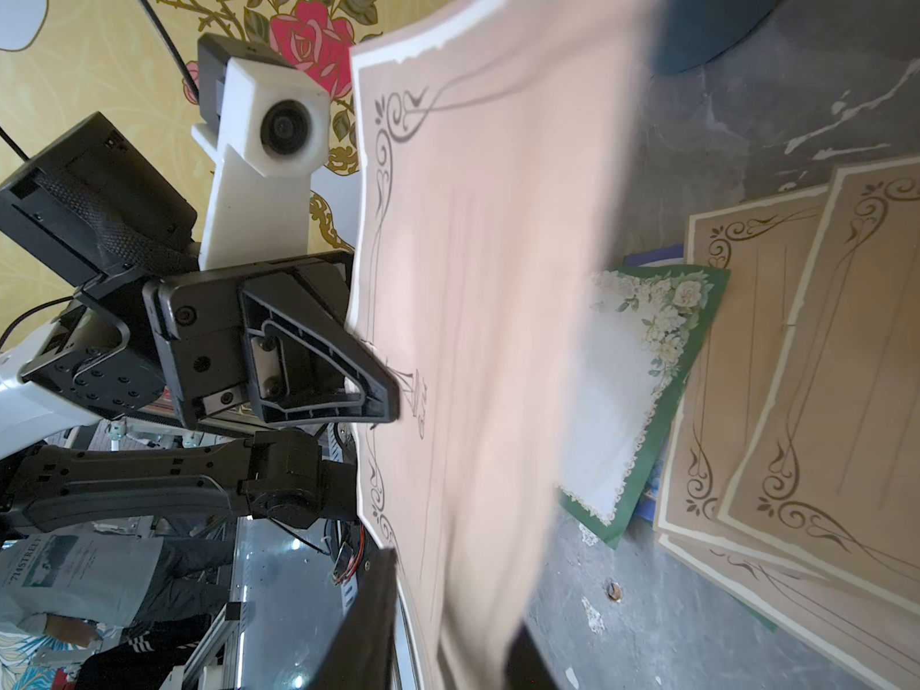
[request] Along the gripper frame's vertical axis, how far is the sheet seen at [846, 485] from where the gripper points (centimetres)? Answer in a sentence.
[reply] Shift 3.3 cm down.
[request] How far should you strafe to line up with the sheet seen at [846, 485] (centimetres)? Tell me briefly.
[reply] About 17.7 cm to the right.
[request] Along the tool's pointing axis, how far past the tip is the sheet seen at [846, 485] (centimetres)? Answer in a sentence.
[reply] I'd say 6.1 cm.
